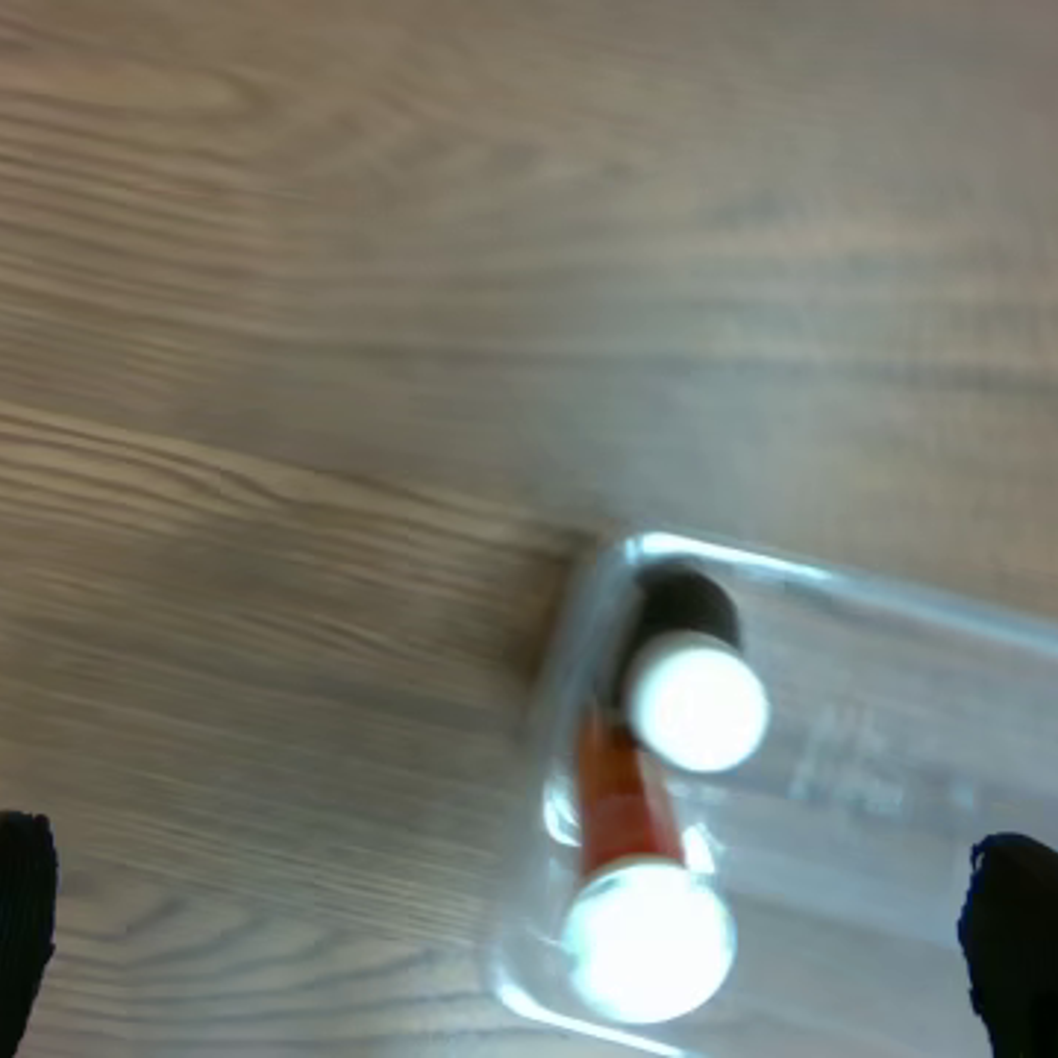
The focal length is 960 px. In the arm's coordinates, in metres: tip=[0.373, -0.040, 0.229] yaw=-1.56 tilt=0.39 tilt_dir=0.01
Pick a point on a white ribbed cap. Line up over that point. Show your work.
White ribbed cap: pixel (695, 689)
Going straight down, the gripper lands at: (503, 584)
Gap right in the picture ≈ 0.044 m
Gap up in the picture ≈ -0.010 m
Picture right, in the arm's axes = (cos(yaw), sin(yaw)) = (cos(-1.56), sin(-1.56)) = (0.011, -1.000)
Picture up, in the arm's axes = (-sin(yaw), cos(yaw)) = (1.000, 0.011)
Move = gap right * picture right + gap up * picture up = 0.044 * (0.011, -1.000) + (-0.010) * (1.000, 0.011) = (-0.010, -0.044) m
Target = tip + move = (0.373, -0.040) + (-0.010, -0.044) = (0.363, -0.084) m
Distance to move = sqrt((-0.010)^2 + (-0.044)^2) = 0.045 m
Already lined up (within 0.02 m)? 0.045 >= 0.02, so no
